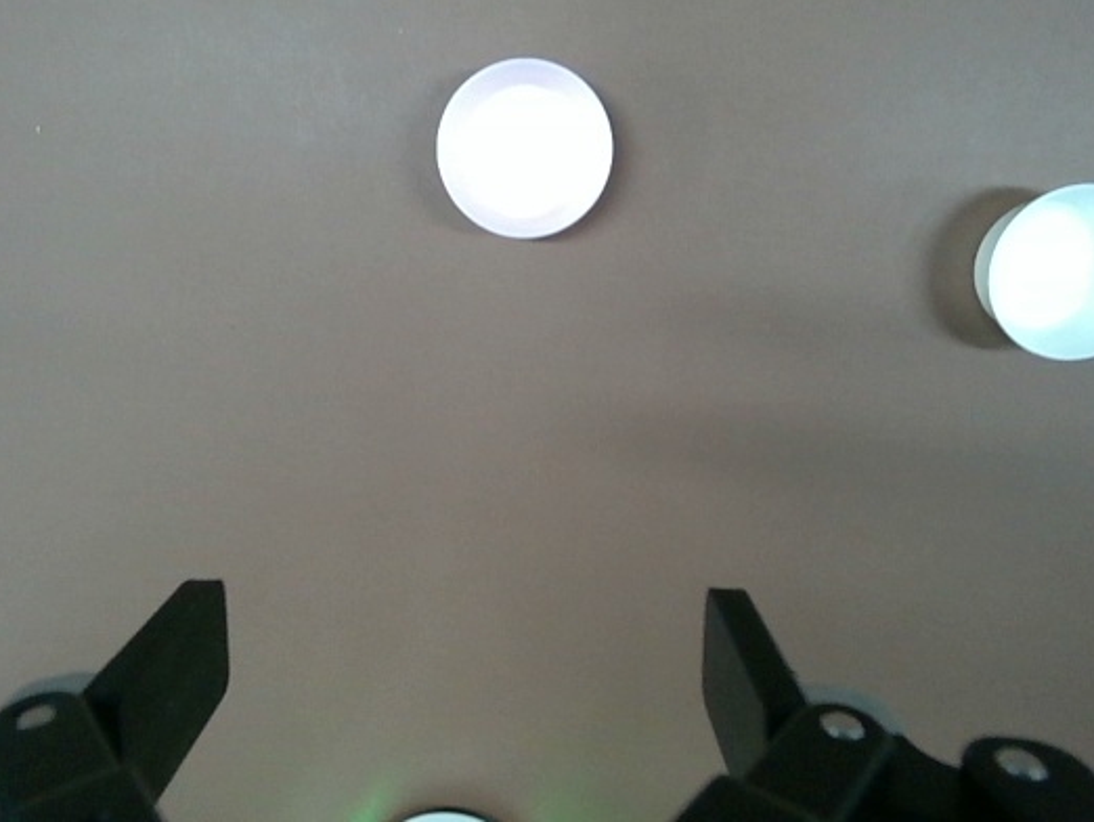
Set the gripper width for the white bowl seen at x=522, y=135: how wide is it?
12 centimetres
